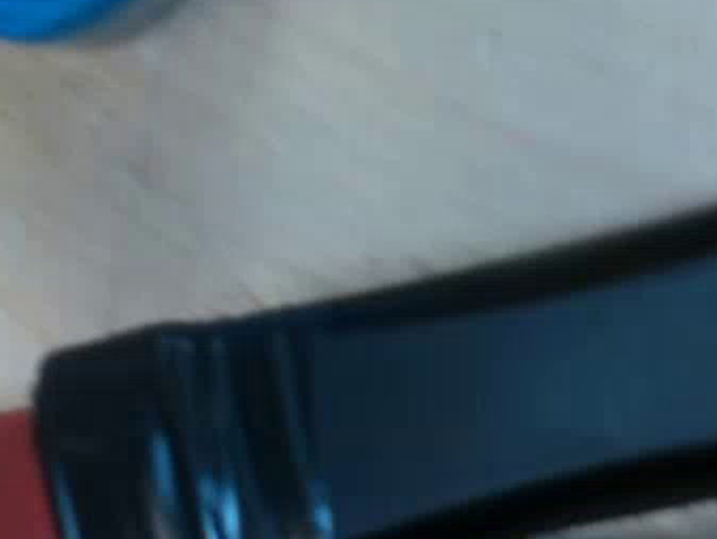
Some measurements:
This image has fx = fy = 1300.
Between the handle near (503, 403) and the point at (43, 150), what's closest to the camera?
the handle near (503, 403)
Which object lies further away from the lens, the point at (624, 354) or the point at (447, 190)?
the point at (447, 190)
Distance between the point at (713, 256) and the point at (456, 305) please
A rough figure will do.
0.02 metres
Based on this photo, what's the distance between the point at (471, 286) and the handle near (503, 403)? A rough figure will do.
0.01 metres
distance camera the point at (713, 256)
A rough figure will do.
0.09 metres
Which of the point at (571, 197) and the point at (471, 286) is at the greater distance from the camera?
the point at (571, 197)
Find the depth of the point at (456, 305). A rough figure will do.
0.10 metres
